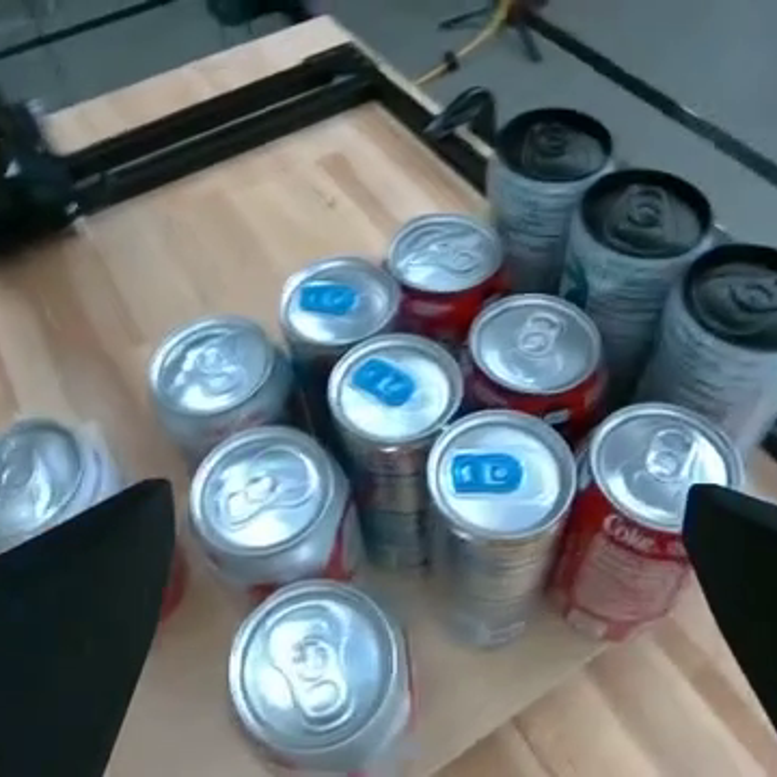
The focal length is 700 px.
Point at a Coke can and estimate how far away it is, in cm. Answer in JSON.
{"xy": [270, 508], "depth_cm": 26.1}
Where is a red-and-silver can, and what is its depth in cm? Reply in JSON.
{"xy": [659, 452], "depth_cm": 26.2}
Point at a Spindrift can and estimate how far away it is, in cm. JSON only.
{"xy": [750, 305], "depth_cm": 25.7}
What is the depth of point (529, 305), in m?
0.31
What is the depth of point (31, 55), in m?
2.58
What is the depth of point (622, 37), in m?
2.40
